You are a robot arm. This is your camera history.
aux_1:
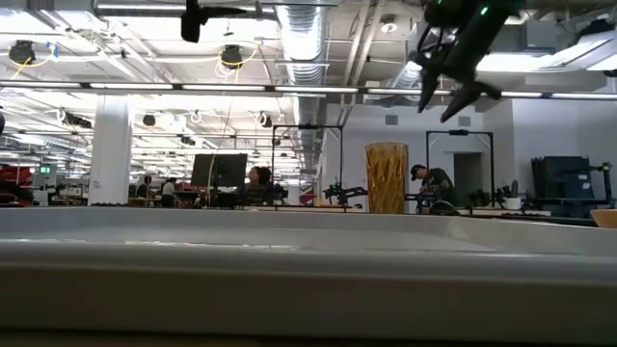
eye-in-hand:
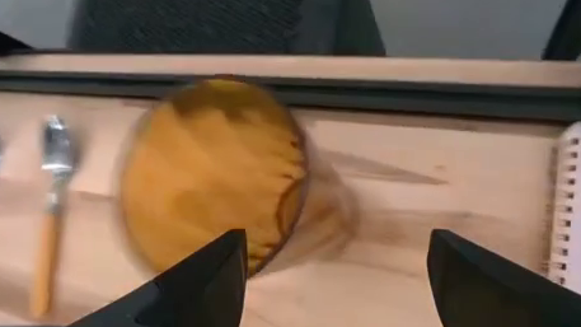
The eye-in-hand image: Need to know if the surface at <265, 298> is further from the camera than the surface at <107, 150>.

no

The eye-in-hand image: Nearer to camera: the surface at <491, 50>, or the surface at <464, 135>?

the surface at <464, 135>

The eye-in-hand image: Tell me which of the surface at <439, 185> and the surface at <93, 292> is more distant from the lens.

the surface at <93, 292>

